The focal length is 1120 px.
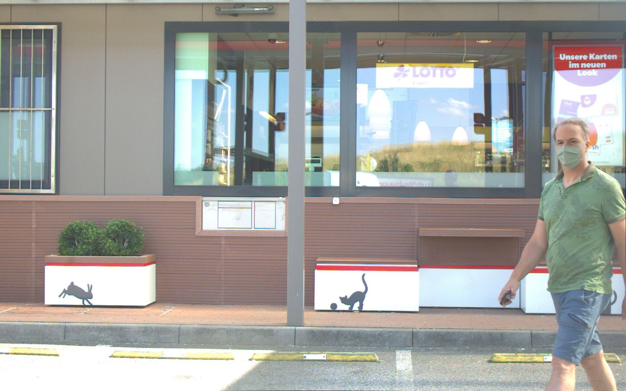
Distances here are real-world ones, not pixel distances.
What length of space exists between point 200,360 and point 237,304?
246 centimetres

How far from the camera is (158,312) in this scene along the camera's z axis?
10.8 meters

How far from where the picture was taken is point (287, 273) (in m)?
11.3

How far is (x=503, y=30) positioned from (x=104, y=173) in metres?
4.29

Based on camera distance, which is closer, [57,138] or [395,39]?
[57,138]

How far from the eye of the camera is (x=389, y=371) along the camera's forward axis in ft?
27.8

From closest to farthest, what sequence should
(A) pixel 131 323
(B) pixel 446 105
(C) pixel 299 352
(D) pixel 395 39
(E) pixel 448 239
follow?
(C) pixel 299 352
(A) pixel 131 323
(E) pixel 448 239
(D) pixel 395 39
(B) pixel 446 105

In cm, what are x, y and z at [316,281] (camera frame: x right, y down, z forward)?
(6, 90, 1127)

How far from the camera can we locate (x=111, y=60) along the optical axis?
11.4 m

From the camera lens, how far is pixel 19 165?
1153 centimetres

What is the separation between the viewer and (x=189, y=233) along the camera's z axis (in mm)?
11359

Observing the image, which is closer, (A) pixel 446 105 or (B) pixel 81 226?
(B) pixel 81 226

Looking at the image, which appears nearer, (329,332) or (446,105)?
(329,332)

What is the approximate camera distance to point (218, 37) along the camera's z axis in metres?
11.4

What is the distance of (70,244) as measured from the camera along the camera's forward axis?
36.6 feet

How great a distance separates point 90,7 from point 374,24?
292 cm

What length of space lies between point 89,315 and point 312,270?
232cm

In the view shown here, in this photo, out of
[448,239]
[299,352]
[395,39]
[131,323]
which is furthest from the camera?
[395,39]

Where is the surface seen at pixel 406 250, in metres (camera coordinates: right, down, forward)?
(0.96, 0.59, 11.20)

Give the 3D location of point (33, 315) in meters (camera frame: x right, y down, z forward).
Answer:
(-2.58, 1.15, 10.41)

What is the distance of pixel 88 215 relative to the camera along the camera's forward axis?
37.4 feet

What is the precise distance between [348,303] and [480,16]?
314 cm

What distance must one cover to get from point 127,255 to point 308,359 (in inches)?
116
